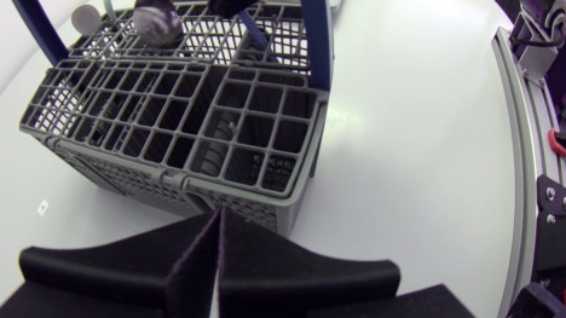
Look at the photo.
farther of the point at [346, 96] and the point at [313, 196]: The point at [346, 96].
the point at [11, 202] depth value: 0.230 m.
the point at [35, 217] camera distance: 0.224 m.
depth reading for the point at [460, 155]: 0.254 m.
